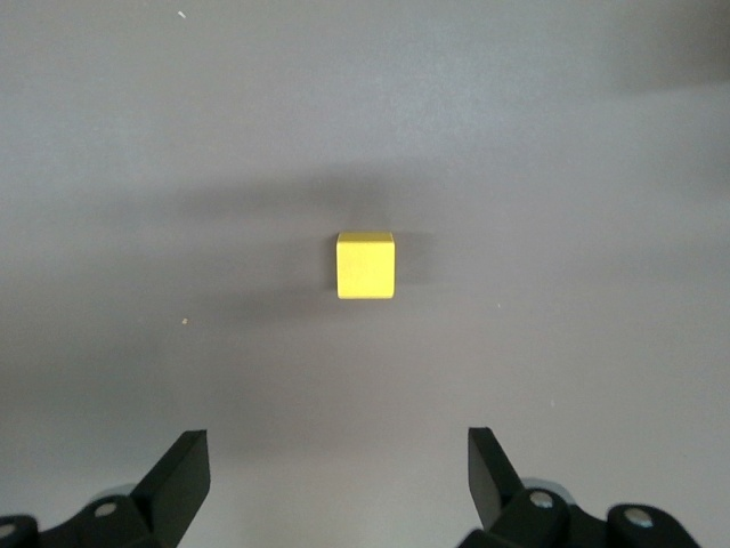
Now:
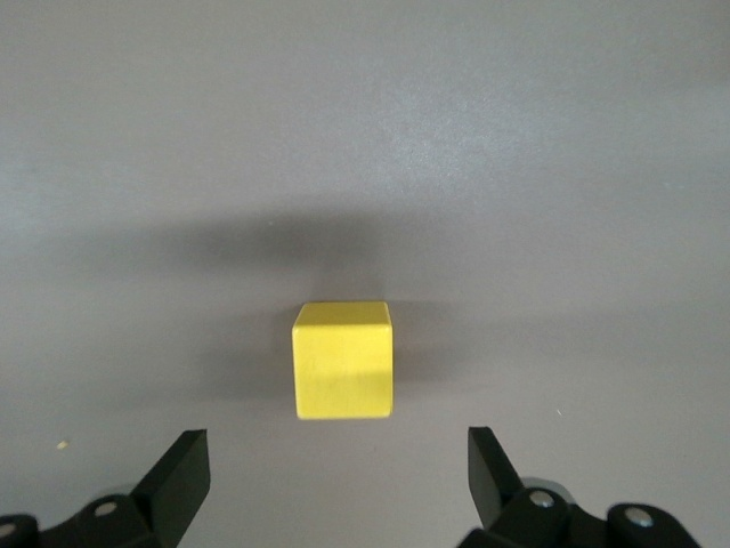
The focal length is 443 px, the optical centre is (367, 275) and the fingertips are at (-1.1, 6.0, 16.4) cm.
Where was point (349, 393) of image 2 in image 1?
[368, 283]
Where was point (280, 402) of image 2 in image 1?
[325, 292]
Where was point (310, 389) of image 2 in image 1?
[346, 280]
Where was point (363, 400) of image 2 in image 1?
[376, 287]
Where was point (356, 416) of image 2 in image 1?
[372, 296]
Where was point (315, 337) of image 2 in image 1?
[349, 249]
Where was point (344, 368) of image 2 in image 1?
[366, 268]
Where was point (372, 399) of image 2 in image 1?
[382, 286]
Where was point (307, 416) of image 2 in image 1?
[343, 296]
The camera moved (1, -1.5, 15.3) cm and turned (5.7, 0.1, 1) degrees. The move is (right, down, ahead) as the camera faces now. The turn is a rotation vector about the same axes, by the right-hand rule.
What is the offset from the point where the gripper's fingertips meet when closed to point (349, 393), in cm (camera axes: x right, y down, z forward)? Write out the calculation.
In image 1: (368, 283)
Lens distortion: small
Corrected for the turn = (368, 283) rotated by (-5.7, -0.1, -1) degrees = (368, 327)
Disparity in y = 327 - 393 = -66 px
Pixels from centre = 327 - 275 = 52 px
Depth = (focal length * move down - pixels from centre * move ahead) / disparity = (443 * (-1.5) - 52 * 15.3) / (-66) = (-664.5 - 795.6) / (-66) = -1460.1 / (-66) = 22.1 cm
Right of the camera = (x - centre x) * depth / focal length = (349 - 367) * 22.1 / 443 = -0.9 cm
Down from the camera = (y - centre y) * depth / focal length = (393 - 275) * 22.1 / 443 = 5.9 cm
Offset = (right, down, depth) - fingertips = (-0.9, 5.9, 22.1) - (-1.1, 6.0, 16.4) = (0.2, -0.1, 5.7) cm
If I closed now, would that point be between the fingertips? no
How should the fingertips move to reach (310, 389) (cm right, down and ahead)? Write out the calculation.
In image 1: (346, 280)
Lens distortion: small
Corrected for the turn = (346, 280) rotated by (-5.7, -0.1, -1) degrees = (346, 325)
Disparity in y = 325 - 389 = -64 px
Pixels from centre = 325 - 275 = 50 px
Depth = (focal length * move down - pixels from centre * move ahead) / disparity = (443 * (-1.5) - 50 * 15.3) / (-64) = (-664.5 - 765) / (-64) = -1429.5 / (-64) = 22.3 cm
Right of the camera = (x - centre x) * depth / focal length = (310 - 367) * 22.3 / 443 = -2.9 cm
Down from the camera = (y - centre y) * depth / focal length = (389 - 275) * 22.3 / 443 = 5.7 cm
Offset = (right, down, depth) - fingertips = (-2.9, 5.7, 22.3) - (-1.1, 6.0, 16.4) = (-1.8, -0.3, 5.9) cm
If I closed now, would that point be between the fingertips? no
